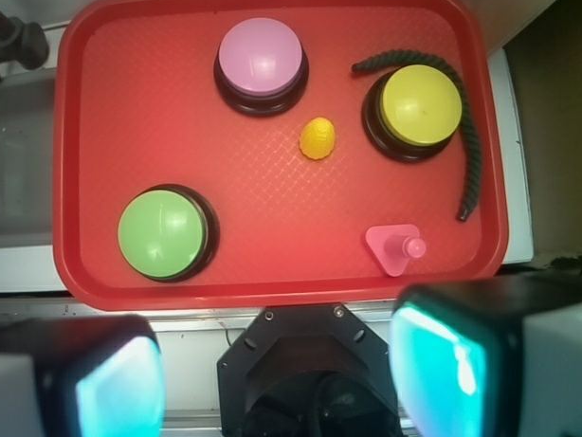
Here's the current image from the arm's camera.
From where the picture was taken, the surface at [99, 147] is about 282 mm away.
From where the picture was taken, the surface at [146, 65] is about 289 mm away.
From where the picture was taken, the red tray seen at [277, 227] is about 285 mm away.
